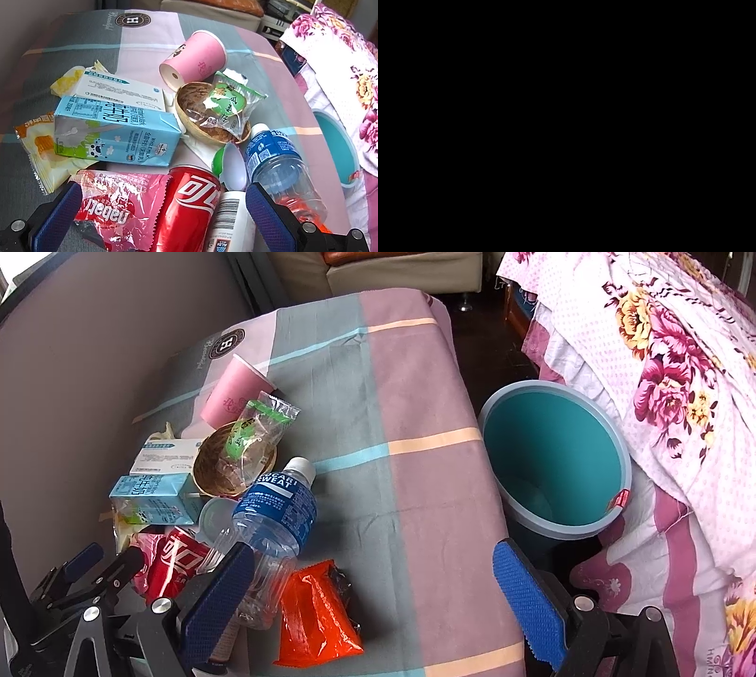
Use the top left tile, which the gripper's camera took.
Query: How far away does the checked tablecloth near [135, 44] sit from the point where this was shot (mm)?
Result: 315
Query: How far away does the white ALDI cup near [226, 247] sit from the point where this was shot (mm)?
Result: 137
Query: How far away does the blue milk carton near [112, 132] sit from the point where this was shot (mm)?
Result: 166
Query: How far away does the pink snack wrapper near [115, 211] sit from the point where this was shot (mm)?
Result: 141
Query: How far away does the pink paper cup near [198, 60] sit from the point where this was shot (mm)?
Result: 243
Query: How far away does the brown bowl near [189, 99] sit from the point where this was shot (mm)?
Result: 243
